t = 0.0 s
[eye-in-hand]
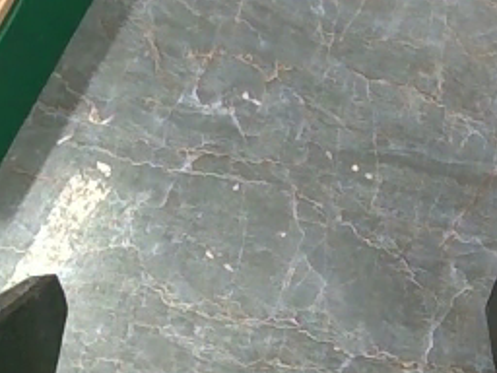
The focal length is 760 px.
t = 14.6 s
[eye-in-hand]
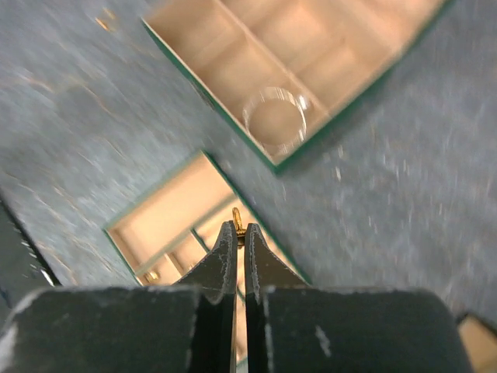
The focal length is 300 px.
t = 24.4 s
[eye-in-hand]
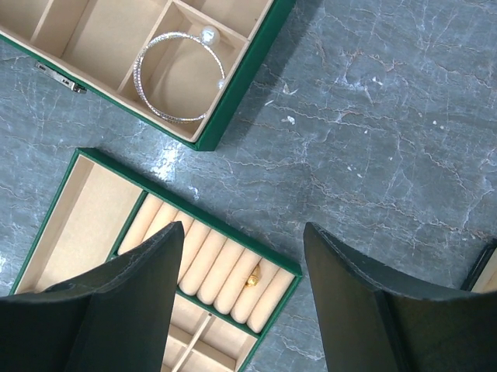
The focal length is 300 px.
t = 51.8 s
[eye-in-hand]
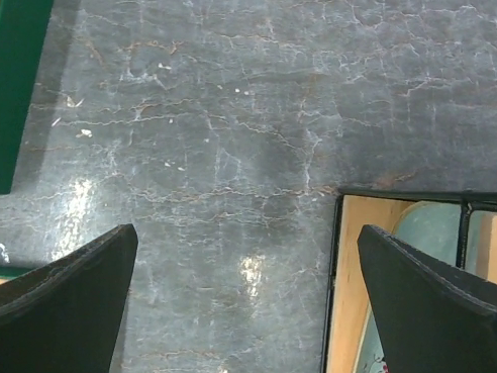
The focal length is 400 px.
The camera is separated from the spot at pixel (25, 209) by 28.9cm.
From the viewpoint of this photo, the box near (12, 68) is 25.9cm away.
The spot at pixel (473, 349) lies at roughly 7.4cm from the camera.
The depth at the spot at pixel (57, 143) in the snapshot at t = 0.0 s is 36.2cm.
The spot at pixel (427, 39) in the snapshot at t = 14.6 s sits 35.8cm from the camera.
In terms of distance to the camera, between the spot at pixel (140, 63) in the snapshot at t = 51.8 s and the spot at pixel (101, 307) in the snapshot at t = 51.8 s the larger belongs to the spot at pixel (140, 63) in the snapshot at t = 51.8 s.
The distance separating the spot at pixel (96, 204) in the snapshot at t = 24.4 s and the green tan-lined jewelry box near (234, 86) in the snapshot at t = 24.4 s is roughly 16.7cm.
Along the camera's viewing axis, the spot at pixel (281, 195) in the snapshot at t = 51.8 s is 30.3cm out.
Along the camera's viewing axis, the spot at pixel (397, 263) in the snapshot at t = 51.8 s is 11.1cm out.
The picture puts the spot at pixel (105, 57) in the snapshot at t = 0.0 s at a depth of 36.4cm.
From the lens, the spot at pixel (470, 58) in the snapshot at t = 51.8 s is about 31.5cm away.
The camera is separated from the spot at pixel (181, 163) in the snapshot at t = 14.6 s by 38.0cm.
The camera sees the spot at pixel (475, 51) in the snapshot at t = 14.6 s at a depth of 34.9cm.
